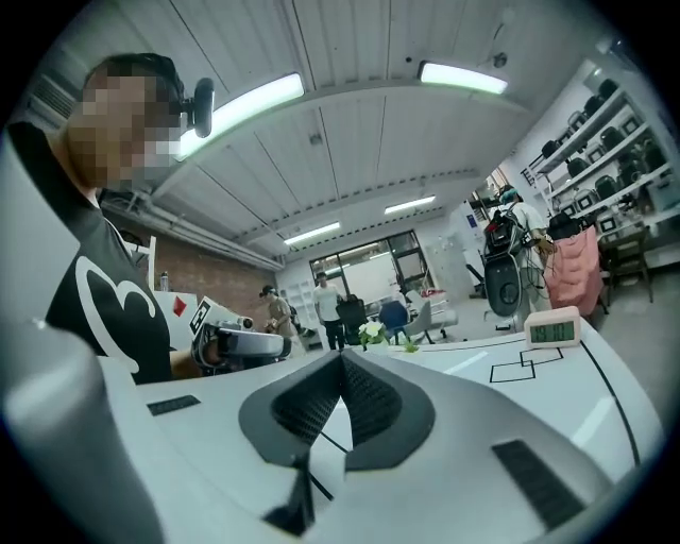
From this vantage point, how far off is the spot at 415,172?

2643 mm

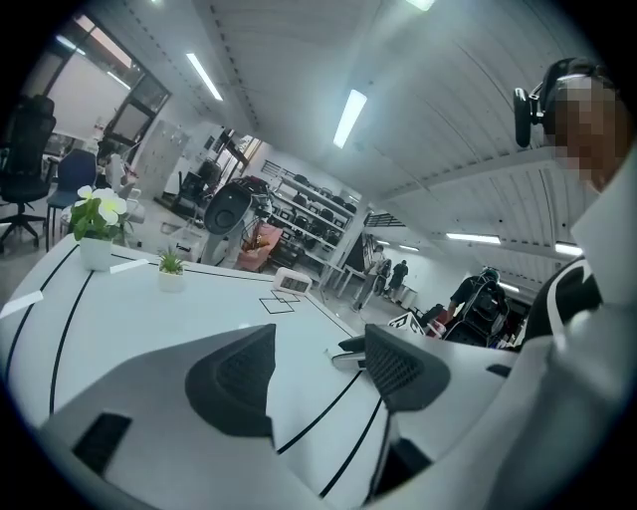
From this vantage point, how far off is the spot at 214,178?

4530 mm

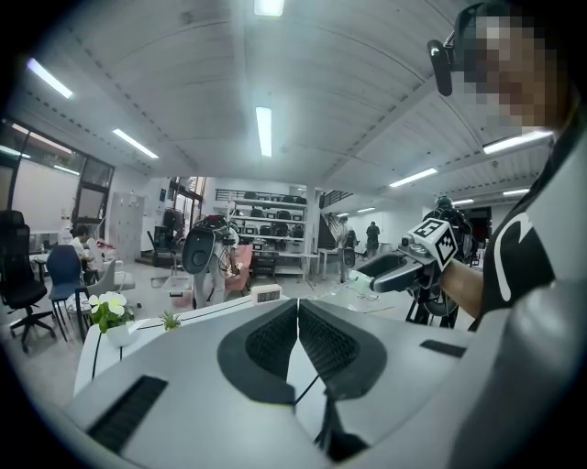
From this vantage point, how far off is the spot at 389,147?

2072 mm

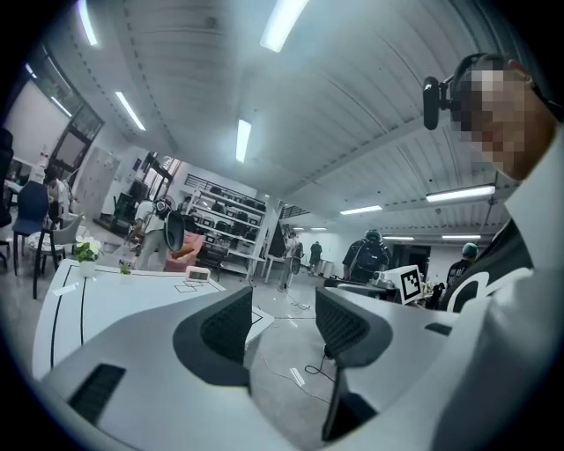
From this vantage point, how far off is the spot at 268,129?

1994 mm

